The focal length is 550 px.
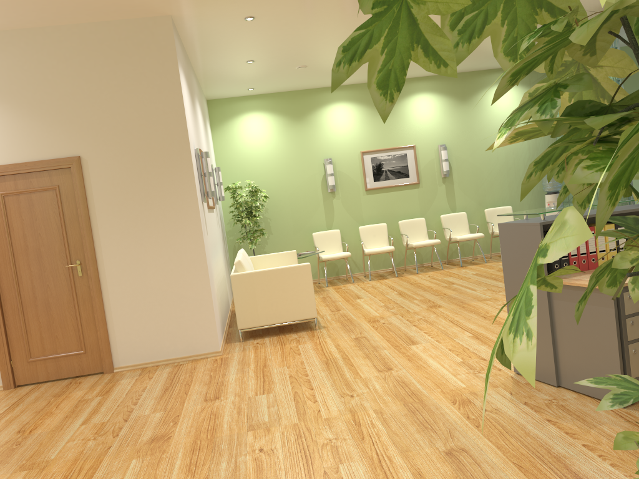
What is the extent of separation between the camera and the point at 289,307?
6016mm

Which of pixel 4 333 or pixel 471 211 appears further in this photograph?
pixel 471 211

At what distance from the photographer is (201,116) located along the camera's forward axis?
7626 millimetres

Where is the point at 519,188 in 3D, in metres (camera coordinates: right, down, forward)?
(3.66, -0.93, 10.12)

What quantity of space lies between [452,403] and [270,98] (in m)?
7.11

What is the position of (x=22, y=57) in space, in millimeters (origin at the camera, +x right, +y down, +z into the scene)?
(-2777, -1699, 5169)

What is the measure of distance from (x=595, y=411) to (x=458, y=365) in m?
1.22

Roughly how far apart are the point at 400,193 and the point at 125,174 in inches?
221

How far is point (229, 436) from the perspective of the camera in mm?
3477

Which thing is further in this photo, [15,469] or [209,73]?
[209,73]

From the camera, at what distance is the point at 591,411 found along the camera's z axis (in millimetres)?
3161

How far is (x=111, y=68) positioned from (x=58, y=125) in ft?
2.40

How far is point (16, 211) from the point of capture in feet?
17.2

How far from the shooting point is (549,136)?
10131 mm

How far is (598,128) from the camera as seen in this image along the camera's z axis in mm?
338

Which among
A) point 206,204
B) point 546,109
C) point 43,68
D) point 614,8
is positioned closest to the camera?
point 614,8

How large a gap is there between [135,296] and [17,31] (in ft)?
8.88

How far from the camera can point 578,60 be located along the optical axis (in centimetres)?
44

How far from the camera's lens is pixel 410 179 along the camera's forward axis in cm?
986

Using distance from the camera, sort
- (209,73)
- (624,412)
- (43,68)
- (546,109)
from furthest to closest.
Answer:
(209,73) > (43,68) > (624,412) > (546,109)

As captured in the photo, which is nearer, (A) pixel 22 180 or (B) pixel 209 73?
(A) pixel 22 180

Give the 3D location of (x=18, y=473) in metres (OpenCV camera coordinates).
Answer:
(-1.82, 1.41, 3.34)

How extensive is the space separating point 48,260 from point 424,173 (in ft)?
21.5
